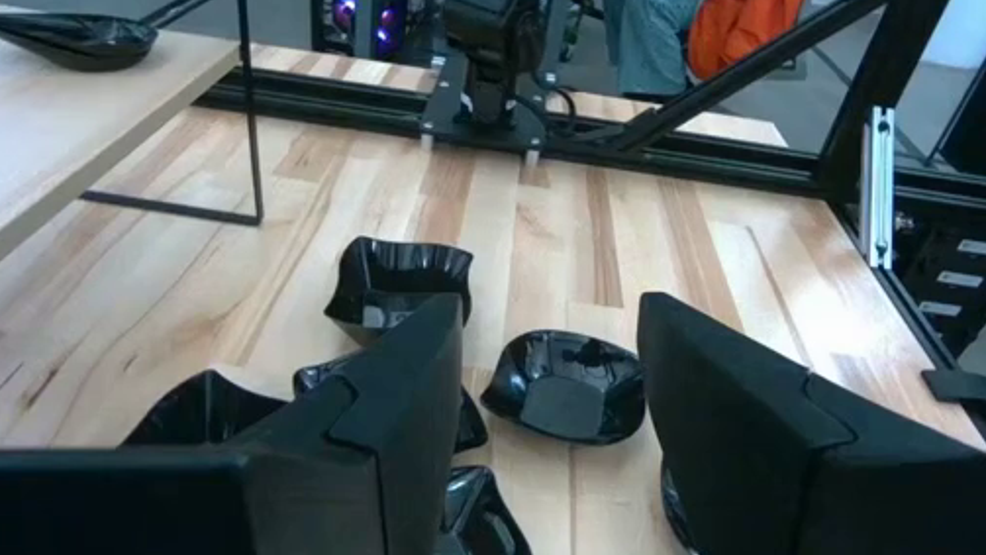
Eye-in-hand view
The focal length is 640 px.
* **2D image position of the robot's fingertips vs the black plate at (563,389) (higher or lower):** higher
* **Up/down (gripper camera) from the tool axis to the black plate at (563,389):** down
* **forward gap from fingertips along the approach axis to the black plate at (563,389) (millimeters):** 219
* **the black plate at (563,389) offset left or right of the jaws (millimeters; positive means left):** -28
